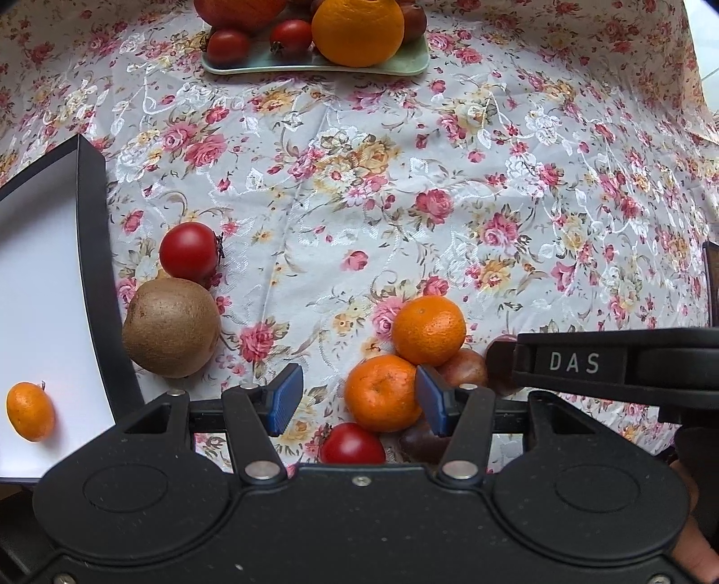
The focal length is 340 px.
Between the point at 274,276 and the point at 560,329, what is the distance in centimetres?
19.8

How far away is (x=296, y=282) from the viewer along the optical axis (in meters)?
0.190

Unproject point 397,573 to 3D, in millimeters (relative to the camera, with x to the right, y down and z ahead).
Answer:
(5, 41, 36)

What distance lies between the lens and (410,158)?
8.42 inches

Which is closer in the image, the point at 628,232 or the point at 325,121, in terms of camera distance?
the point at 325,121

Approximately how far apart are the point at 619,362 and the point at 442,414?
56mm

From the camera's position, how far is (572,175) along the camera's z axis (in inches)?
9.22

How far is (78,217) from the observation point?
135 mm

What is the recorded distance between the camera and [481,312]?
0.672 ft

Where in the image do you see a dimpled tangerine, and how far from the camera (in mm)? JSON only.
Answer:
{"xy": [382, 391], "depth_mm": 162}

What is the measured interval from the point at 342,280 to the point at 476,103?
0.574 ft

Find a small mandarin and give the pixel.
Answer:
(29, 418)

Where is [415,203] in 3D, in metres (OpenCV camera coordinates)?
(0.033, -0.056, 0.203)

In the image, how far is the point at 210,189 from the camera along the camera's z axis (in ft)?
0.629

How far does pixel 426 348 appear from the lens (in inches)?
6.57

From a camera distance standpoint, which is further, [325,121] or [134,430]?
[325,121]

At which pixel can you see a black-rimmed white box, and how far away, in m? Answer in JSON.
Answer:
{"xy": [90, 252], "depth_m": 0.145}

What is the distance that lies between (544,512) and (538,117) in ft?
0.992

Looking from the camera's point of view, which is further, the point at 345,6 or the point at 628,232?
the point at 628,232

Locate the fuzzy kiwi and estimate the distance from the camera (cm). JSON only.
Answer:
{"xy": [171, 326], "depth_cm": 14.1}

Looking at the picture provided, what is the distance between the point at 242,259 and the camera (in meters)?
0.189
